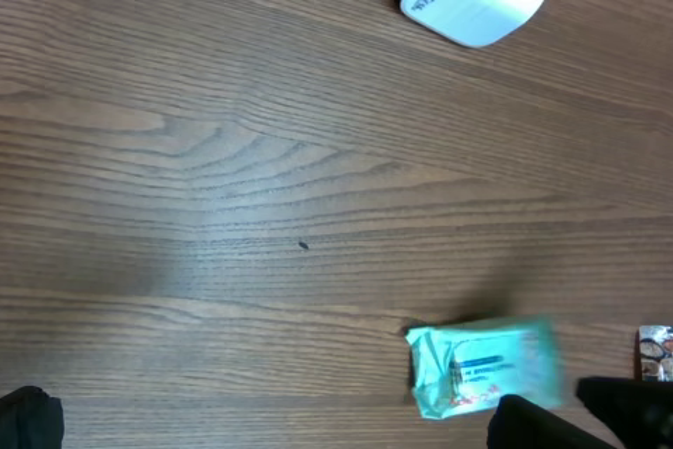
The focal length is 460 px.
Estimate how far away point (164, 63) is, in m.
0.30
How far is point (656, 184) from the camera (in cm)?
46.7
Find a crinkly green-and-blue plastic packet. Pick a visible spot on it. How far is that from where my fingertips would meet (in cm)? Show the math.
Where the fingertips would meet: at (266, 414), depth ≈ 9.5 cm
Crinkly green-and-blue plastic packet: at (483, 359), depth ≈ 37.7 cm
Forward = object depth - fingertip depth = 37.7 - 9.5 = 28.2 cm
Right of the fingertips ≈ 17.8 cm
Down from the fingertips ≈ 5.5 cm
Distance = sqrt(forward^2 + right^2 + down^2) = sqrt(28.2^2 + 17.8^2 + 5.5^2) = 33.8 cm
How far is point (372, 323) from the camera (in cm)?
37.1
